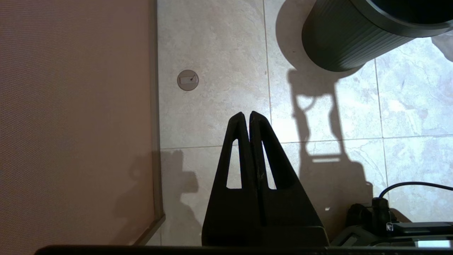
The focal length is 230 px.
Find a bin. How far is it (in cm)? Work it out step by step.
Location: (339, 39)
Edge pixels: (302, 35), (436, 35)
Span in the image = 436 - 302 = 134 px
Real span ≈ 29.6 cm
Depth = focal length · real span / span in the image = 230 · 29.6 / 134 = 50.8 cm
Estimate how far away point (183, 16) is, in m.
0.64
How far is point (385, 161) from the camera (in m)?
0.62
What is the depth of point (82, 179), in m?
0.31
